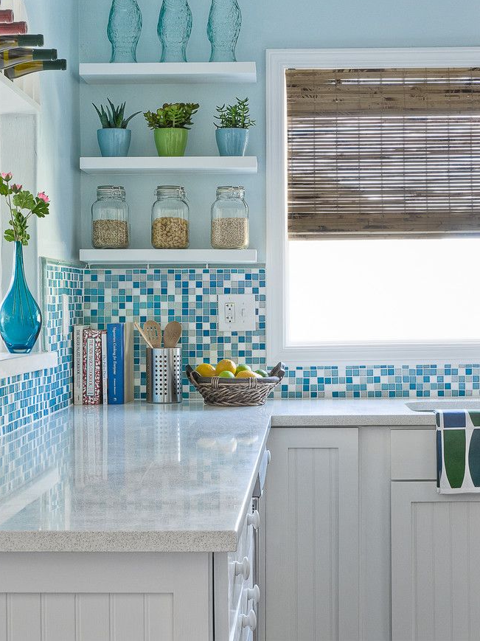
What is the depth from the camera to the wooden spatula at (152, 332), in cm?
333.6
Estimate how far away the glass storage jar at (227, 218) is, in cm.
329.1
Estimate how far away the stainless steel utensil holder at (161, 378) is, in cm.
323.8
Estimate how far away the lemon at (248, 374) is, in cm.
307.8
